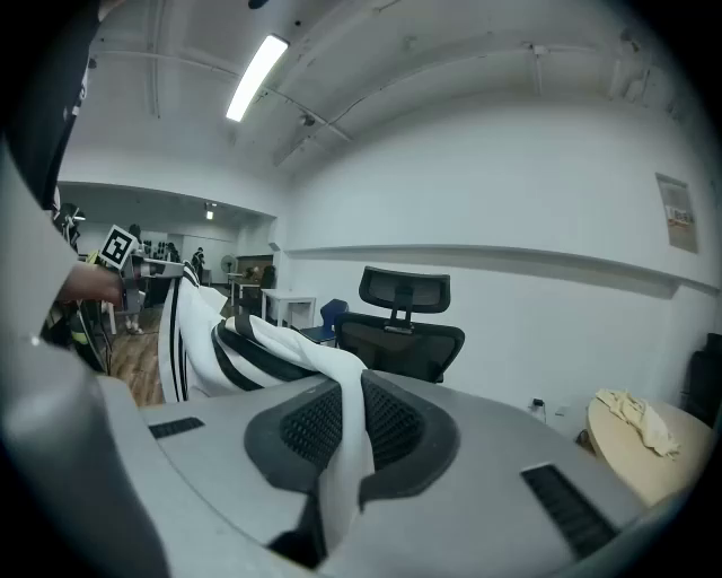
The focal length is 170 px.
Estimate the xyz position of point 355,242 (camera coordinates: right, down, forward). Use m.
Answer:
(-0.054, -0.510, 1.890)

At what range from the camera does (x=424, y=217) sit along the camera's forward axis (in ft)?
4.46

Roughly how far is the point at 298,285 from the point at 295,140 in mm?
2438

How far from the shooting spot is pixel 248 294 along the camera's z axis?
340.8cm

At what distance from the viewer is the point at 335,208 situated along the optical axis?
2.13 meters

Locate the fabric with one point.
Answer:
[345, 450]

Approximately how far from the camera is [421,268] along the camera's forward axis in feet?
4.97

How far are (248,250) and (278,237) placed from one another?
300.5cm

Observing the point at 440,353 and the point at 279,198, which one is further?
the point at 279,198

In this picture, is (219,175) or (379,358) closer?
(379,358)

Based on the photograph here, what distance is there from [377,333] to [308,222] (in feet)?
8.04

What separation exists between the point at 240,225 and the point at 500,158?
717.2cm

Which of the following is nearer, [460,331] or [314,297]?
[460,331]

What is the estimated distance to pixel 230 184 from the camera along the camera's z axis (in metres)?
2.25

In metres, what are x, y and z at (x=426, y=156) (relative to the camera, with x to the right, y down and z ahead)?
(0.615, -1.216, 1.299)

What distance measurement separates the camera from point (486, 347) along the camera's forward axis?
1.13 meters

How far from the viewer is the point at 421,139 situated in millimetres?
1316

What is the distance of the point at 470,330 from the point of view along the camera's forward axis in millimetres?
1219
